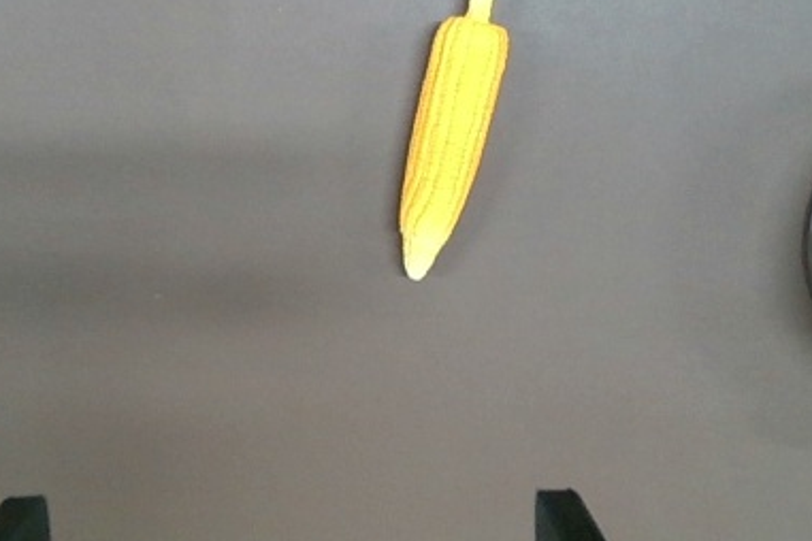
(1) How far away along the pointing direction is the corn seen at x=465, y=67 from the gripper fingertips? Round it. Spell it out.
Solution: thirty-eight centimetres
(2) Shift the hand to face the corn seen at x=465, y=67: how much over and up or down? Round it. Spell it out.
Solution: nine centimetres right, ten centimetres up
